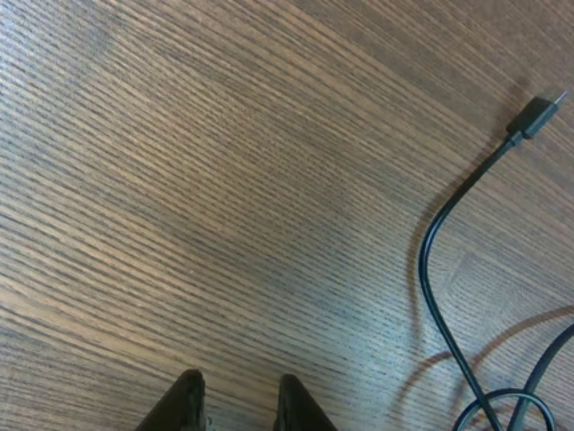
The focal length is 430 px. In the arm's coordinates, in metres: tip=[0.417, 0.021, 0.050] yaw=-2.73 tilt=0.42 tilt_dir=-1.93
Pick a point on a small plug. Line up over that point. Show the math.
Small plug: at (540, 111)
Spot straight below the gripper: (190, 308)
Error right in the picture ≈ 0.145 m
Error up in the picture ≈ 0.075 m
Picture right, in the arm's axes = (cos(yaw), sin(yaw)) = (cos(-2.73), sin(-2.73)) = (-0.916, -0.400)
Picture up, in the arm's axes = (-sin(yaw), cos(yaw)) = (0.400, -0.916)
Move = error right × picture right + error up × picture up = 0.145 × (-0.916, -0.400) + 0.075 × (0.400, -0.916) = (-0.103, -0.127) m
Goal = tip + move = (0.417, 0.021) + (-0.103, -0.127) = (0.314, -0.106) m
Length of the move = √((-0.103)² + (-0.127)²) = 0.164 m
Lined up before the move (within 0.02 m)? 0.164 ≥ 0.02, so no
